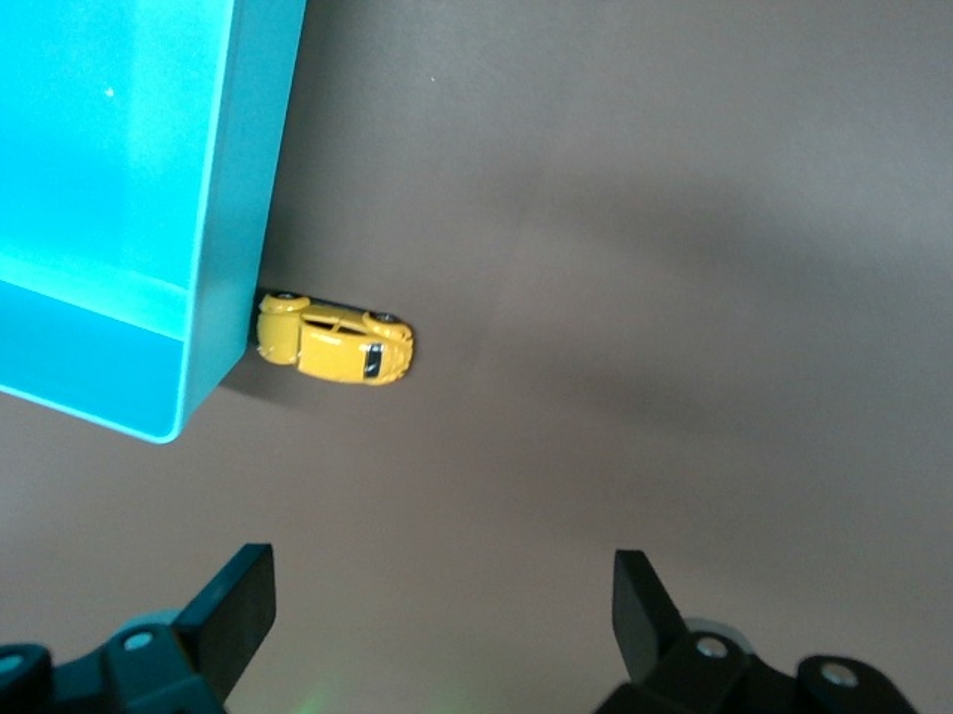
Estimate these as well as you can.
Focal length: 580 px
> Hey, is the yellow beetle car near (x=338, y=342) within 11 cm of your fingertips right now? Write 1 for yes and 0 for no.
0
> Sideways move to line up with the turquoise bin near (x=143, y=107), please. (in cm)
left: 19.9 cm
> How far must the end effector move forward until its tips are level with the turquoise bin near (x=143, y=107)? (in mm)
about 208 mm
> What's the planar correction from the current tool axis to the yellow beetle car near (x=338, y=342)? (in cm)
left: 8.1 cm and up: 5.7 cm
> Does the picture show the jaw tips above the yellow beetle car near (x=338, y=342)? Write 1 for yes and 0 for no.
0
